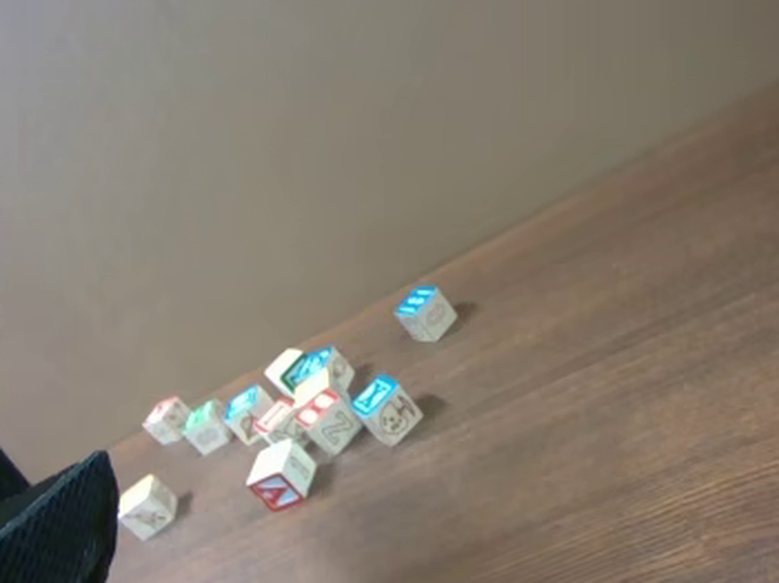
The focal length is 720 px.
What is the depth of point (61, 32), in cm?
57.6
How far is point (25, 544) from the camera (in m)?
0.075
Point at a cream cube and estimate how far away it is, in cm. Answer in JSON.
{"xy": [147, 502], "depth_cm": 54.1}
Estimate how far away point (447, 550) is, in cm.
36.2
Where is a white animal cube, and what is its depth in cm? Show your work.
Location: (385, 404)
Endpoints: (366, 390), (407, 431)
Span in the image = sqrt((407 - 366)^2 + (431 - 390)^2) = 58 px
Real span: about 3.7 cm
Distance from the camera = focal length * real span / span in the image = 720 * 3.7 / 58 = 45.9 cm
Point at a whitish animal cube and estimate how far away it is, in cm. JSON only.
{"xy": [422, 313], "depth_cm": 54.5}
